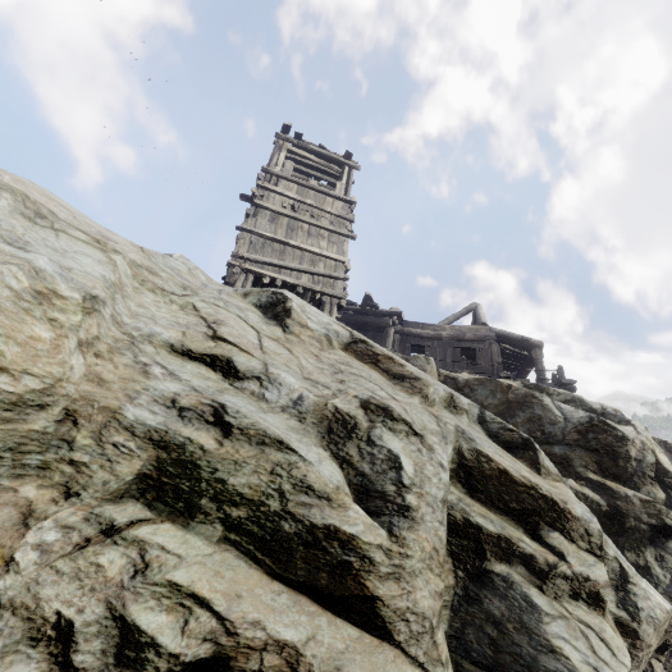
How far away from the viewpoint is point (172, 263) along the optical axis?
183 inches

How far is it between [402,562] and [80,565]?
2043mm

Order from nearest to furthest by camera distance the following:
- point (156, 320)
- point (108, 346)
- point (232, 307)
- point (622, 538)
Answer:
1. point (108, 346)
2. point (156, 320)
3. point (232, 307)
4. point (622, 538)

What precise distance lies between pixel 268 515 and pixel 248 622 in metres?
0.57

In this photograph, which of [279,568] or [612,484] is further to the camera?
[612,484]

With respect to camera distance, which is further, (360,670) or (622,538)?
(622,538)

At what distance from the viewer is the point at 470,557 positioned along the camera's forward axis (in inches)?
155

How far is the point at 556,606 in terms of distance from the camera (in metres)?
3.86

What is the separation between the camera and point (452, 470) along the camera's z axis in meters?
4.17

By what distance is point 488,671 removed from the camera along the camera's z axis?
11.4ft

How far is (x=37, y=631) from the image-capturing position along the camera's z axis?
1.85 metres

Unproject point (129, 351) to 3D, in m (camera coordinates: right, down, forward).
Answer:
(-1.45, 0.11, 2.84)

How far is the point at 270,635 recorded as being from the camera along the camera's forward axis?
88.8 inches

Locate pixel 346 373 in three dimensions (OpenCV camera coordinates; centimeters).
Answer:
(10, 37, 414)

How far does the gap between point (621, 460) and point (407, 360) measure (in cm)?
360

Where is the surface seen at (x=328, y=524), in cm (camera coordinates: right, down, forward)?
(-5, 122, 269)

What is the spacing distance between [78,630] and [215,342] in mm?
1977

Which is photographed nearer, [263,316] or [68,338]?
[68,338]

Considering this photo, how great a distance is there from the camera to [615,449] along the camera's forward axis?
21.6ft

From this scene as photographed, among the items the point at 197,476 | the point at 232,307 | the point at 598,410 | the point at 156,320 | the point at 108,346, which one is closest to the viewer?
the point at 197,476

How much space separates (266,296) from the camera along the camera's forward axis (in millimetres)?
4771

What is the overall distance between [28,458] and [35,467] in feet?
0.24

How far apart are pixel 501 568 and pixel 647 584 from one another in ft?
8.13
